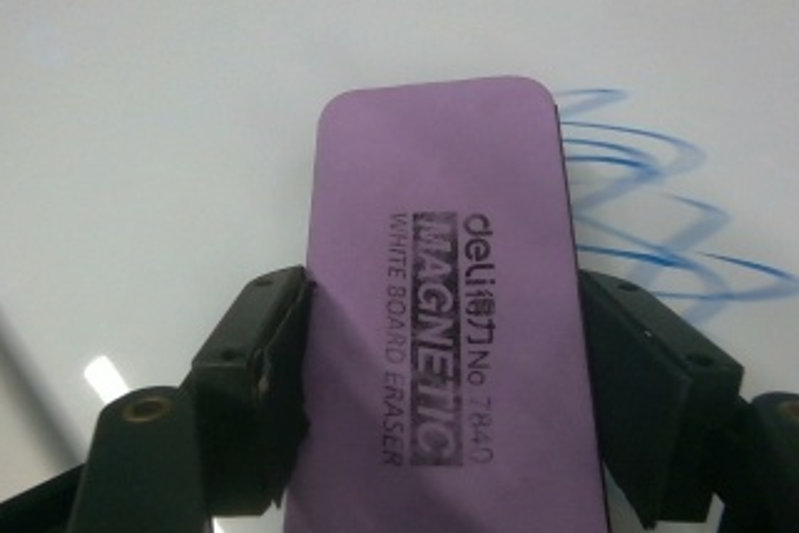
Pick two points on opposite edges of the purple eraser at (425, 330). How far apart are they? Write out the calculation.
Physical size ≈ 4.0 cm
Opposite edges: (312, 330), (581, 330)
Apparent size = 581 - 312 = 269 px
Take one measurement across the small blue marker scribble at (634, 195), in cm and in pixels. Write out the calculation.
Physical size ≈ 6.9 cm
Opposite edges: (555, 94), (721, 308)
Apparent size = √((721 - 555)² + (308 - 94)²) = 271 px
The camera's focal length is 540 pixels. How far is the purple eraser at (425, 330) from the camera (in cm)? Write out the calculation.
Distance from the camera = focal length × physical size / apparent size = 540 × 4.0 / 269 = 8.0 cm
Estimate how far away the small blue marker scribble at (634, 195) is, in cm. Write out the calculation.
Distance from the camera = focal length × physical size / apparent size = 540 × 6.9 / 271 = 13.7 cm
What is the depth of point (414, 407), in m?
0.08
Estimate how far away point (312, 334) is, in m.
0.08
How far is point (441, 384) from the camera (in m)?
0.08
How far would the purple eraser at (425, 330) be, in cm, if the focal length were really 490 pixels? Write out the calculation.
Distance from the camera = focal length × physical size / apparent size = 490 × 4.0 / 269 = 7.3 cm
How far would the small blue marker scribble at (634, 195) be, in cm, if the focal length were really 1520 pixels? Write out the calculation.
Distance from the camera = focal length × physical size / apparent size = 1520 × 6.9 / 271 = 38.7 cm
